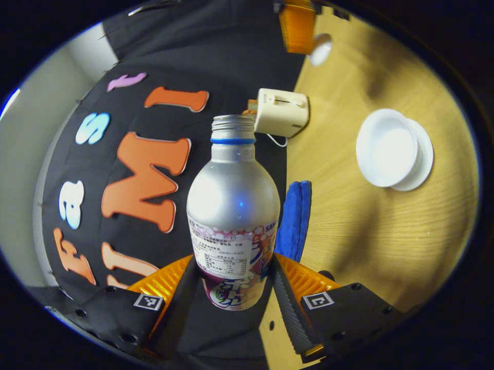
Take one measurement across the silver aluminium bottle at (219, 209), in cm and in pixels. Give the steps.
Physical span ≈ 5.5 cm
Edge pixels: (186, 204), (277, 219)
Span in pixels = √((277 - 186)² + (219 - 204)²) = 92 px
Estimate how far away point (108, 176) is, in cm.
48.5
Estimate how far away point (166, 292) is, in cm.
7.7
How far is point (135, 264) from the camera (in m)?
0.413
